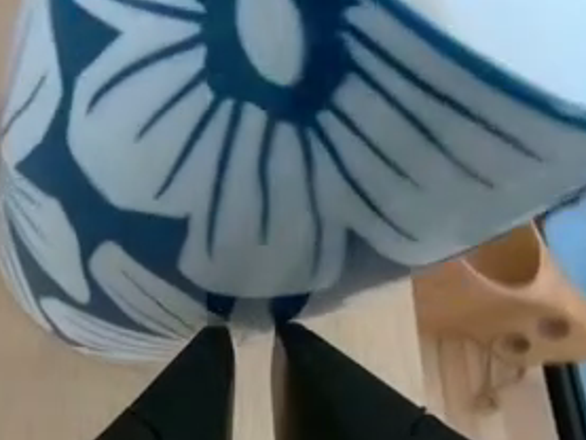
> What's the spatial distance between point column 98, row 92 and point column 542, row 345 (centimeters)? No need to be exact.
About 39 centimeters.
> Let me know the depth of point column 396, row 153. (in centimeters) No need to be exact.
I'd estimate 7 centimeters.
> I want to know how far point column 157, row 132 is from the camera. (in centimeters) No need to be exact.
8 centimeters.
